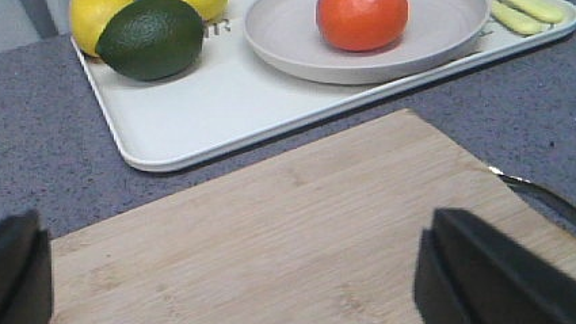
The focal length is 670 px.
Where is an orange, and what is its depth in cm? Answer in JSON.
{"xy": [362, 7], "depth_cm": 49.9}
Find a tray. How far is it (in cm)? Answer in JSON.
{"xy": [233, 102], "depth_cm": 49.7}
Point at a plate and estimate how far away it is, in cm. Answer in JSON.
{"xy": [450, 7], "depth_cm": 57.6}
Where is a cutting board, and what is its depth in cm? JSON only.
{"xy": [236, 315], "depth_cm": 31.3}
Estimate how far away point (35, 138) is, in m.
0.49
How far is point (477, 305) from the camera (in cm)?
9.5
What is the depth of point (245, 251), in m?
0.35
